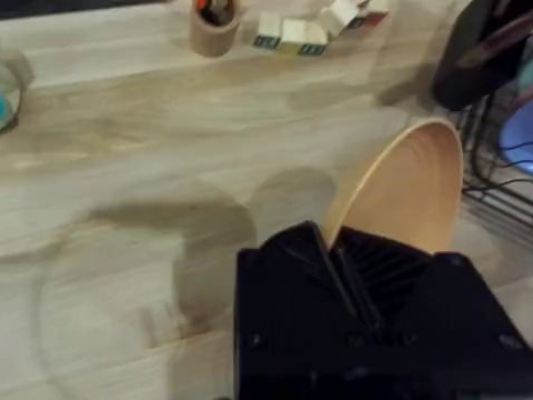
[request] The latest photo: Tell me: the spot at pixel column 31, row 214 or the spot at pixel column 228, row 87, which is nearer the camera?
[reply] the spot at pixel column 31, row 214
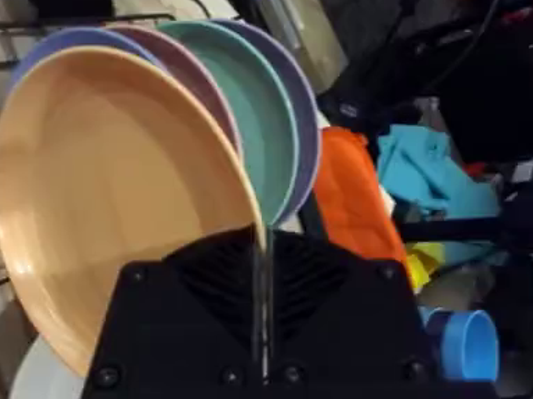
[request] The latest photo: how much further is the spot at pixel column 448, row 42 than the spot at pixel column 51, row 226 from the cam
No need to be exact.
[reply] about 83in
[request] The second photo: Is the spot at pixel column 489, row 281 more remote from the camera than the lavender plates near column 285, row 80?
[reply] yes
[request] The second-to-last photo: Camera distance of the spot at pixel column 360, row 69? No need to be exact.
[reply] about 22in
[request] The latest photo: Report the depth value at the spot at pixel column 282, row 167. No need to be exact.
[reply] about 14in
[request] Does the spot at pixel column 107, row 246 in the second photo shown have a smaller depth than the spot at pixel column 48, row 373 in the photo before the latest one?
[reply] yes
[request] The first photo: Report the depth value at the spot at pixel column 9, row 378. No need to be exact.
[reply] about 16in
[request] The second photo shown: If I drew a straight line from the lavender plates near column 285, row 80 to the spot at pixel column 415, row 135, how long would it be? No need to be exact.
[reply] about 70in
